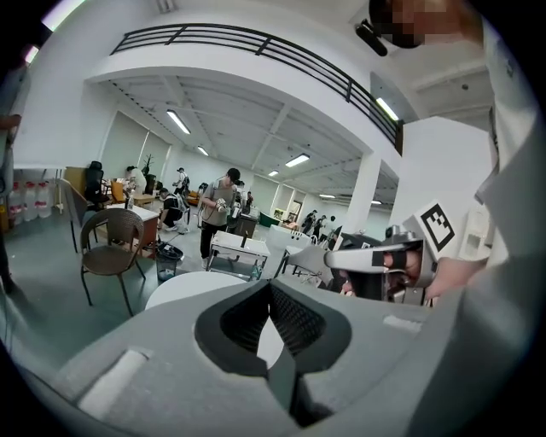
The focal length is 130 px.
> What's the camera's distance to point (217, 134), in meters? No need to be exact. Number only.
3.43
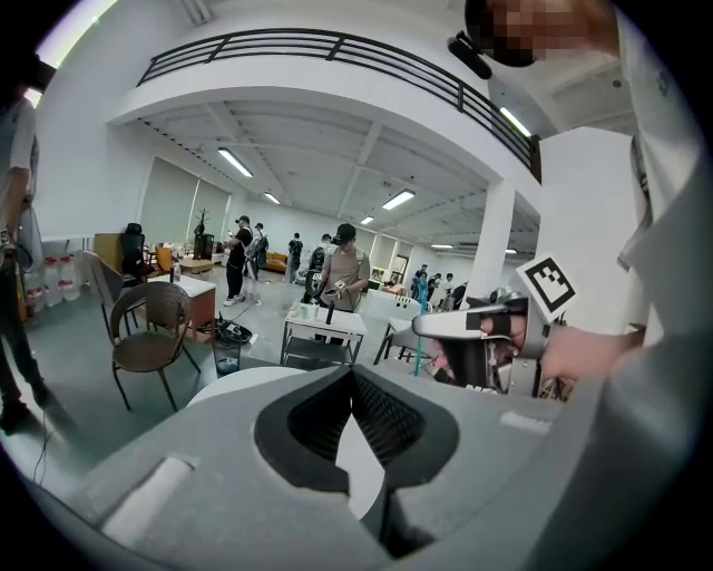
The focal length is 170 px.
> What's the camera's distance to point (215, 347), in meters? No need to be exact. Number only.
1.01
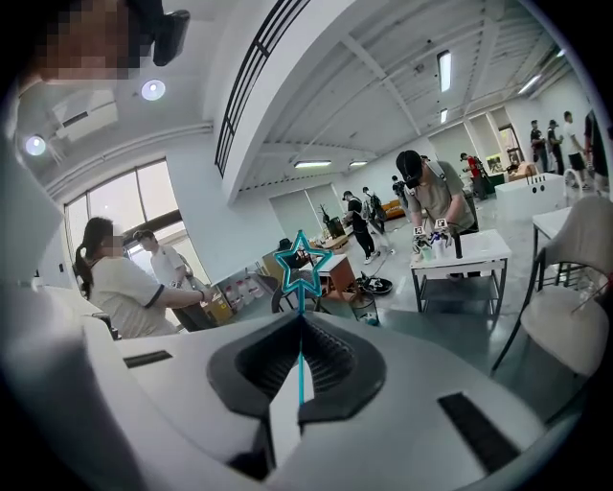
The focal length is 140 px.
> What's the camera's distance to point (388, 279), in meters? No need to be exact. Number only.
2.11
